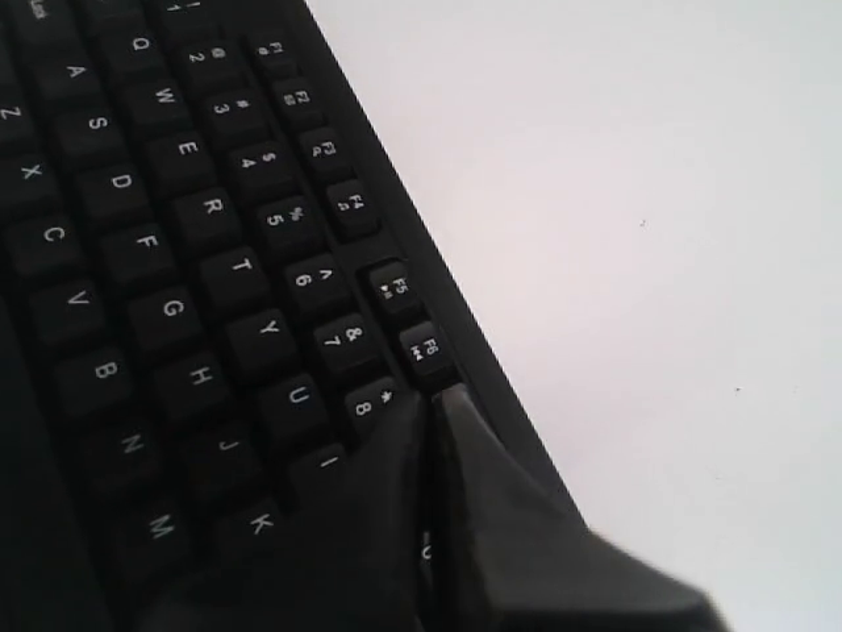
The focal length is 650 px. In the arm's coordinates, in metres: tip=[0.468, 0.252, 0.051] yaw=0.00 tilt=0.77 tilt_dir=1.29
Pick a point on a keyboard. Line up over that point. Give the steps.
Keyboard: at (229, 289)
Spot straight below the gripper: (376, 490)
Gap right in the picture ≈ -0.040 m
Gap up in the picture ≈ 0.049 m
Picture right, in the arm's axes = (cos(yaw), sin(yaw)) = (cos(0.00), sin(0.00)) = (1.000, 0.000)
Picture up, in the arm's axes = (-sin(yaw), cos(yaw)) = (0.000, 1.000)
Move = gap right · picture right + gap up · picture up = -0.040 · (1.000, 0.000) + 0.049 · (0.000, 1.000) = (-0.040, 0.049) m
Goal = tip + move = (0.468, 0.252) + (-0.040, 0.049) = (0.428, 0.301) m
Distance to move = √((-0.040)² + 0.049²) = 0.063 m
Lined up before moving (within 0.02 m)? 0.063 ≥ 0.02, so no
